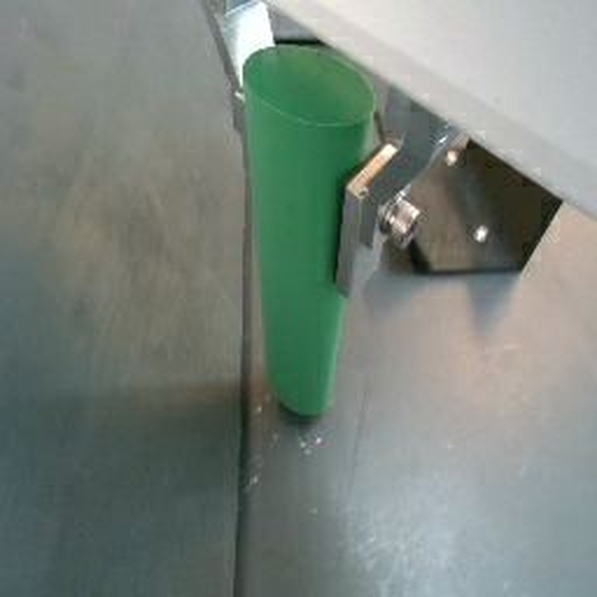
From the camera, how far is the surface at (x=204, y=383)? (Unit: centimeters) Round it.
Close to 21 centimeters.
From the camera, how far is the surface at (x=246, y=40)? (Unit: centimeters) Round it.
Close to 12 centimeters.
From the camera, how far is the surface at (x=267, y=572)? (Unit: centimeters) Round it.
Close to 19 centimeters.
